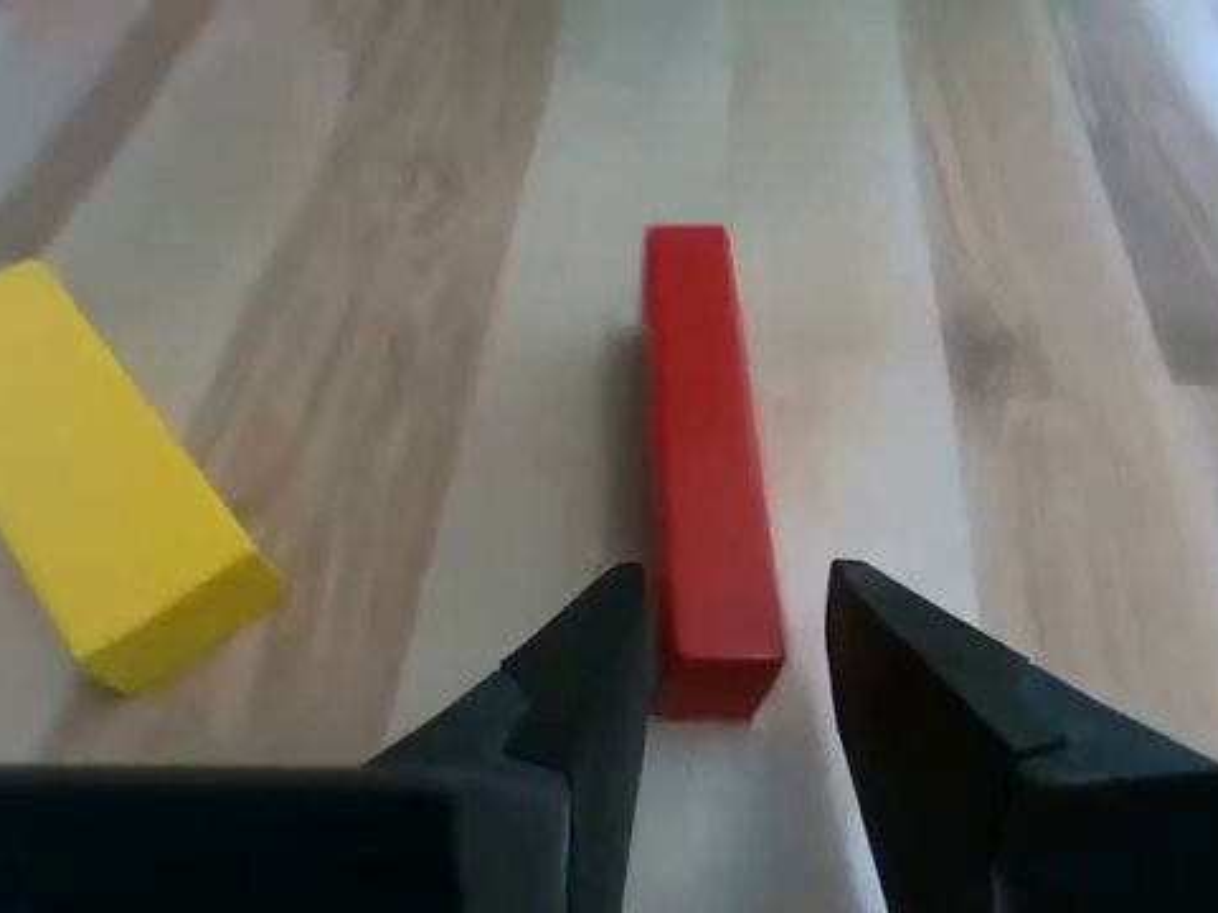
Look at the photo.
(1) If the image were rotated 180 degrees, which side of the yellow bar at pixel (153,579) would the long red block at pixel (719,566) be on, left or right?
[A] right
[B] left
Solution: B
(2) Which way, left or right in the camera's view, would the long red block at pixel (719,566) move if kicked on the side turned toward the yellow bar?
[A] left
[B] right
Solution: B
